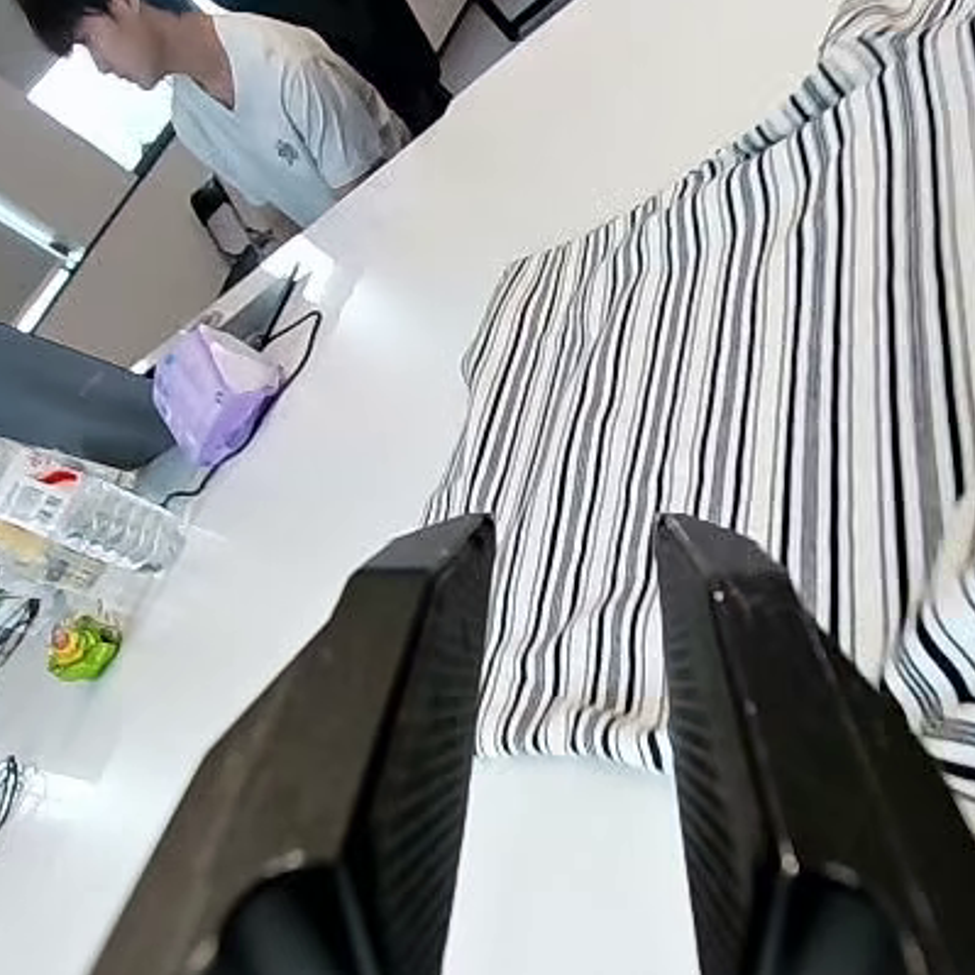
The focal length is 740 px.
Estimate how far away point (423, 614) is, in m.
0.071
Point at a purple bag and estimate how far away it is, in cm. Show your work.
Position in the image: (213, 387)
Endpoints: (178, 441), (240, 342)
Span in pixels = sqrt((240 - 178)^2 + (441 - 342)^2) = 117 px
Actual span: about 11.8 cm
Depth = focal length * actual span / span in pixels = 740 * 11.8 / 117 = 74.6 cm
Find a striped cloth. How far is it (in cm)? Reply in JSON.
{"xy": [964, 340], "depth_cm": 23.3}
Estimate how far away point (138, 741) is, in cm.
54.5
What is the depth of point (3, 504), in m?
0.613
